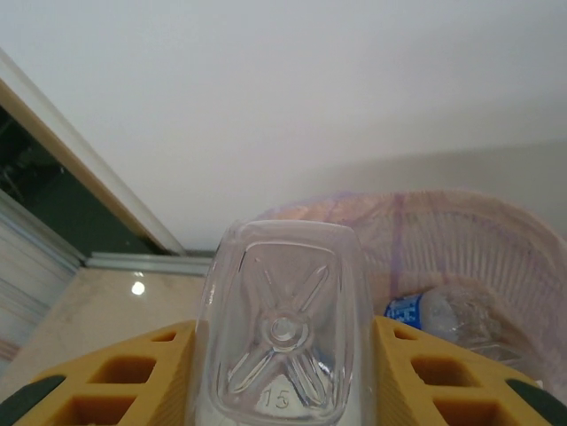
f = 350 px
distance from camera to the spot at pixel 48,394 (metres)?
0.059 metres
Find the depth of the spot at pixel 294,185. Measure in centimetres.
58.3 centimetres
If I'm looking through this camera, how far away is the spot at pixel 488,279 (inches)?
11.5 inches
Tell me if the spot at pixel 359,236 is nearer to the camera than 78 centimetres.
yep
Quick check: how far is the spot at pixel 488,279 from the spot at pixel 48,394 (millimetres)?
318 millimetres
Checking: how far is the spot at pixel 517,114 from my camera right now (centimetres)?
38.3 centimetres
